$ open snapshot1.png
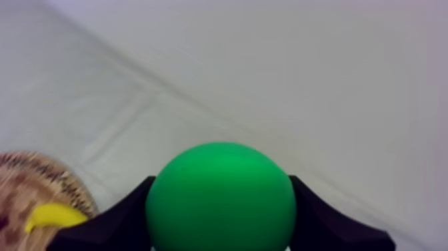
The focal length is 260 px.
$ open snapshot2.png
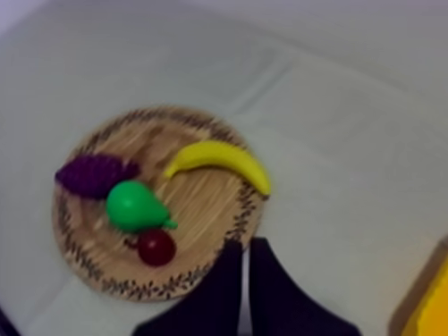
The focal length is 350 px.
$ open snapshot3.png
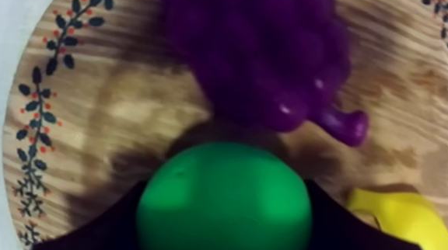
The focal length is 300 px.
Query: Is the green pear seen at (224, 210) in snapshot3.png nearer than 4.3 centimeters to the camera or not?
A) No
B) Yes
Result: A
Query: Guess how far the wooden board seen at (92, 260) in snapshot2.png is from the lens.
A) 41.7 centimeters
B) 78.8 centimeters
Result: A
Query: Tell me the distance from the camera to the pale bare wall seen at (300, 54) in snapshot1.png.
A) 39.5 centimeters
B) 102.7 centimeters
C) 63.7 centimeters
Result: A
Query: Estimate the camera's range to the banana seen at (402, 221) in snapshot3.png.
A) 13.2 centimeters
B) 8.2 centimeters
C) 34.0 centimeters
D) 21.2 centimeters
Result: A
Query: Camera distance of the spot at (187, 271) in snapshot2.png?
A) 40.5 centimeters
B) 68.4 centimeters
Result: A
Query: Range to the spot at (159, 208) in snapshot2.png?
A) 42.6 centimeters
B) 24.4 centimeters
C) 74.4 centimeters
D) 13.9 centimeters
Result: A
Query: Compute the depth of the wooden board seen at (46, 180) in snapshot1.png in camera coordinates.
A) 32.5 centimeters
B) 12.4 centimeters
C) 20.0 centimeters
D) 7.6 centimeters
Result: A
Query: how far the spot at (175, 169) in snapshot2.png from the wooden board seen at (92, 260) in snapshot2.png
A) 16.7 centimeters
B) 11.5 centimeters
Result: A
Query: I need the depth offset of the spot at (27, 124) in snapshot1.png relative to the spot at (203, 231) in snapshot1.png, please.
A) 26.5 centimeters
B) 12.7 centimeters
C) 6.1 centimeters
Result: A
